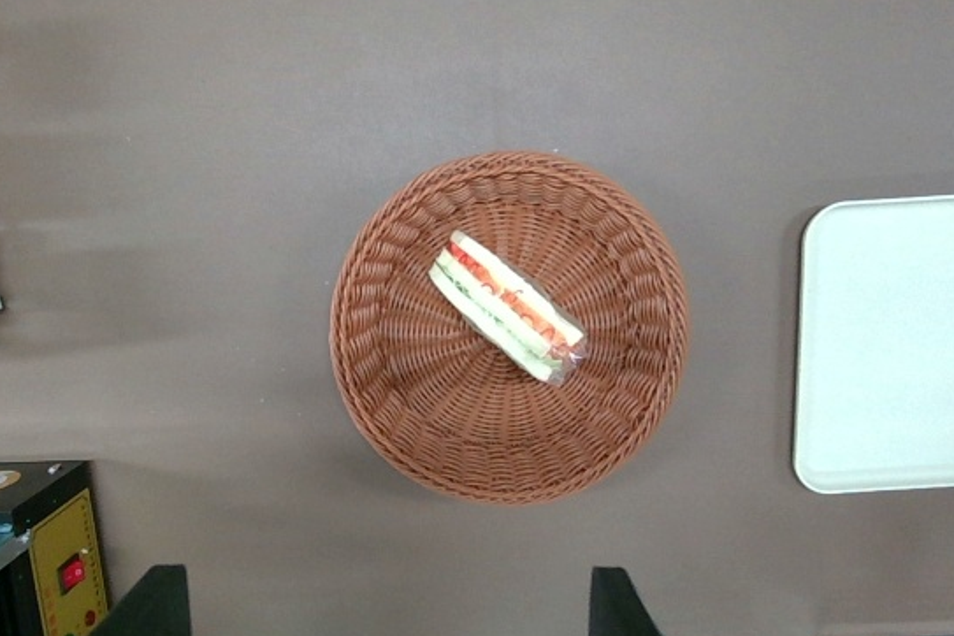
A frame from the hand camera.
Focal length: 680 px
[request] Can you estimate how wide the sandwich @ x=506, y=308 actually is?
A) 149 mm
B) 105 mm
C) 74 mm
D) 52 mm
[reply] D) 52 mm
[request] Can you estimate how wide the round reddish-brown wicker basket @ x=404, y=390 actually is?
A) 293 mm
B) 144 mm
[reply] A) 293 mm
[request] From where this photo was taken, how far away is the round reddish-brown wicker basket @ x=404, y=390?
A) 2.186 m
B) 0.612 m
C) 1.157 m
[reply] B) 0.612 m
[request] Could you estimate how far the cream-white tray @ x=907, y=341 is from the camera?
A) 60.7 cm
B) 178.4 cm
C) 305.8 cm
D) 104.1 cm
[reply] A) 60.7 cm
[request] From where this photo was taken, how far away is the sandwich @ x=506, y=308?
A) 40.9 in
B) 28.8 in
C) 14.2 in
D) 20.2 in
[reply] D) 20.2 in
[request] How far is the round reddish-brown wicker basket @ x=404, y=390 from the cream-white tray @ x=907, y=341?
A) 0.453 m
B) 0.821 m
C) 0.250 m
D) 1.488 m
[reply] A) 0.453 m
